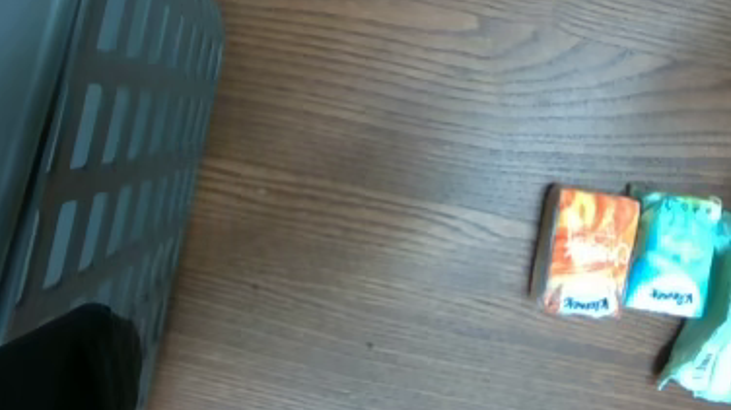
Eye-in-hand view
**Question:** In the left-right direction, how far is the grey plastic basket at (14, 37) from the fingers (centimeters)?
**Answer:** left: 7.6 cm

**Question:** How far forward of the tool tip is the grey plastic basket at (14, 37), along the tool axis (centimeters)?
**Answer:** 3.9 cm

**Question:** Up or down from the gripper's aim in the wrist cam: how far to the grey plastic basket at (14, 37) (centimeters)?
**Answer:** up: 3.5 cm

